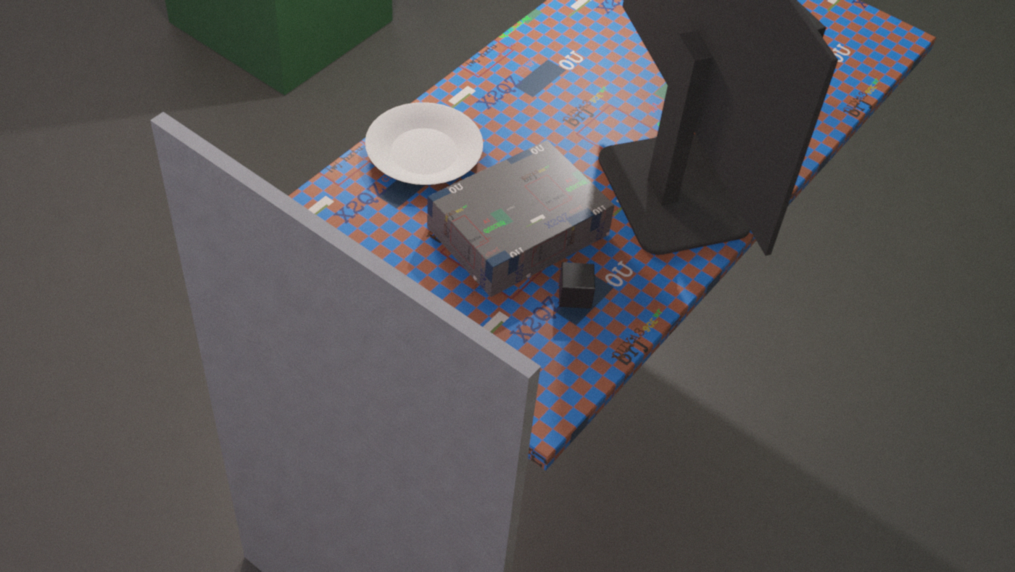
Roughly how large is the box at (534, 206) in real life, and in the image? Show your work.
Actual size ≈ 22.0 cm
Opposite edges: (450, 251), (587, 179)
Apparent size = √((587 − 450)² + (251 − 179)²) = 155 px
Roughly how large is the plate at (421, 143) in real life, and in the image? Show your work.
Actual size ≈ 17.3 cm
Opposite edges: (365, 143), (482, 143)
Apparent size = 482 − 365 = 117 px
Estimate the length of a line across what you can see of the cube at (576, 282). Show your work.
Actual size ≈ 6.0 cm
Opposite edges: (575, 307), (578, 262)
Apparent size = √((578 − 575)² + (307 − 262)²) = 45 px
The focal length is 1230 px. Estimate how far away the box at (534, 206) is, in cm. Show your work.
Depth = focal length × actual size ÷ apparent size = 1230 × 22.0 ÷ 155 = 174.6 cm
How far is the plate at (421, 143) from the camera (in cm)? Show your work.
Depth = focal length × actual size ÷ apparent size = 1230 × 17.3 ÷ 117 = 181.9 cm
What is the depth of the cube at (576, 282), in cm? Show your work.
Depth = focal length × actual size ÷ apparent size = 1230 × 6.0 ÷ 45 = 164.0 cm
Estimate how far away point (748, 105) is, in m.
1.51
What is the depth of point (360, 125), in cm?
307.3
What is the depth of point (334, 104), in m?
3.12
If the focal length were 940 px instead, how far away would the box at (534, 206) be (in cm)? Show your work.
Depth = focal length × actual size ÷ apparent size = 940 × 22.0 ÷ 155 = 133.4 cm
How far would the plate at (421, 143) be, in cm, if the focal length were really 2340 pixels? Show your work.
Depth = focal length × actual size ÷ apparent size = 2340 × 17.3 ÷ 117 = 346.0 cm
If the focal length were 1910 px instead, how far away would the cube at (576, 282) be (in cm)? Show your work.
Depth = focal length × actual size ÷ apparent size = 1910 × 6.0 ÷ 45 = 254.7 cm
